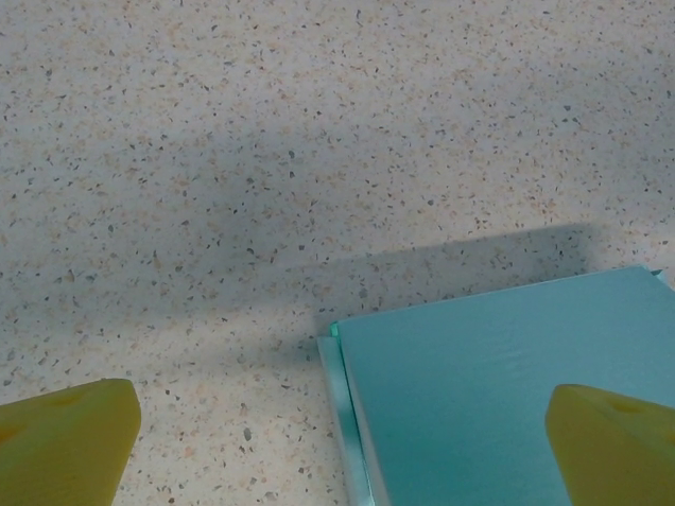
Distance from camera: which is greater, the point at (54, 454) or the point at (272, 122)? The point at (272, 122).
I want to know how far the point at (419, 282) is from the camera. 21.4 cm.
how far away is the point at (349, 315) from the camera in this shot 20.6 cm.
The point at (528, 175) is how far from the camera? 23.5 cm.
